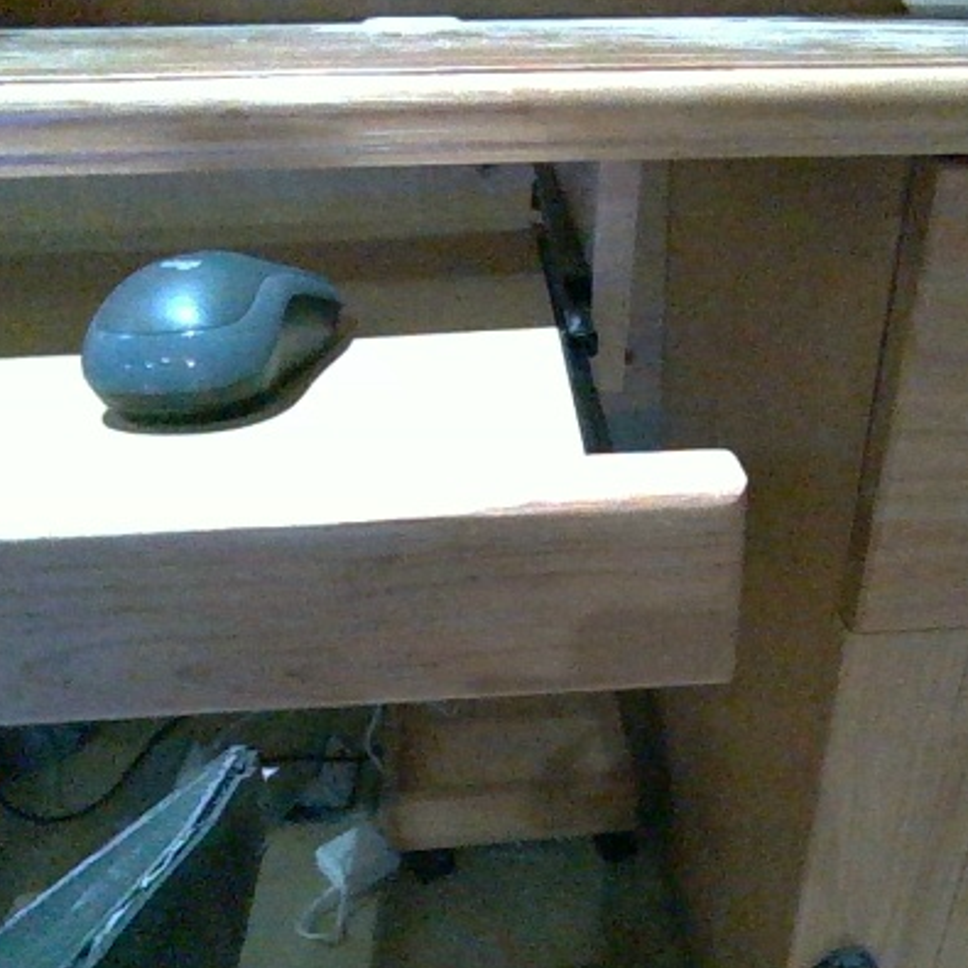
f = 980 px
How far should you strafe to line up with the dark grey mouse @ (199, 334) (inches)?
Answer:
It comes to 4.3in left.
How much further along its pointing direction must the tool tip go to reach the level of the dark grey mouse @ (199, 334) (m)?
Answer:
0.182m from the fingertips.
